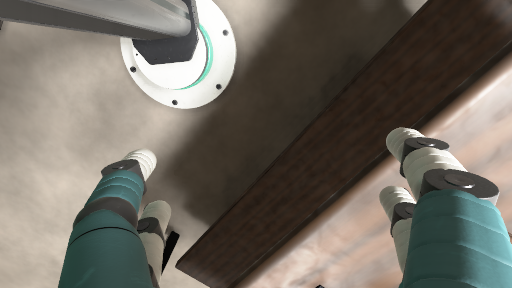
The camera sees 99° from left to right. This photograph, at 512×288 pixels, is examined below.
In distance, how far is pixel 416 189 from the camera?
79 millimetres

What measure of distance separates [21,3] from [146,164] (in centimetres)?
37.0

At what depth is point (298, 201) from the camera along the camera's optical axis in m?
0.92

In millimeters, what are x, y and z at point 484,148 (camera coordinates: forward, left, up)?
(244, -252, -5)

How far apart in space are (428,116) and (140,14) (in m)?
0.56

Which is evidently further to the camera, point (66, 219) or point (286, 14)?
point (66, 219)

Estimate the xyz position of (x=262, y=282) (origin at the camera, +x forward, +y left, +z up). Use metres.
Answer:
(0.332, -0.010, -0.208)

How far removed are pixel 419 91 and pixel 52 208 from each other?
1.91 metres

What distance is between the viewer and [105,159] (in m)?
1.17

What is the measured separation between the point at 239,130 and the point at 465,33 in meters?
0.87

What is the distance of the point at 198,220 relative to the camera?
1.30 meters

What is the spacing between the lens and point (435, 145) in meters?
0.09

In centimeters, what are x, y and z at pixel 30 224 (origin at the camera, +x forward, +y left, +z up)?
(135.0, 137.5, -49.1)

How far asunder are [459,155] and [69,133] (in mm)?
1464

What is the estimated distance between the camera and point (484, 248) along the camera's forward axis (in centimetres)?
4.6

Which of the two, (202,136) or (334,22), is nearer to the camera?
(334,22)

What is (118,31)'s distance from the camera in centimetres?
57.4

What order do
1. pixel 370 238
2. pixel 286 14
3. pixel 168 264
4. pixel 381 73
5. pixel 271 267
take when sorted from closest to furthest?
1. pixel 370 238
2. pixel 271 267
3. pixel 381 73
4. pixel 286 14
5. pixel 168 264

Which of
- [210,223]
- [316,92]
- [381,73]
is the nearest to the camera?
[381,73]

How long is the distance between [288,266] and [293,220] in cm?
66.5

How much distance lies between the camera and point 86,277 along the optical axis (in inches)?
1.87

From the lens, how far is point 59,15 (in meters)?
0.37

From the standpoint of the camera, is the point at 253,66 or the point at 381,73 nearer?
the point at 381,73
